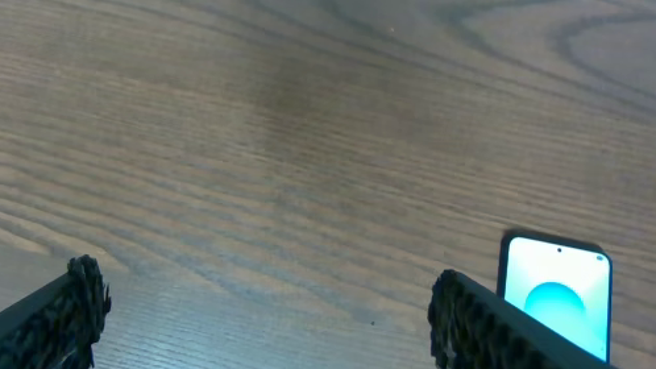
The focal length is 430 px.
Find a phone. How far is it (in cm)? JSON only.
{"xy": [556, 269], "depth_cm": 30.0}
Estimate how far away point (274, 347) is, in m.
0.295
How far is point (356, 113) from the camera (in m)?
0.332
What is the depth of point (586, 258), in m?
0.301
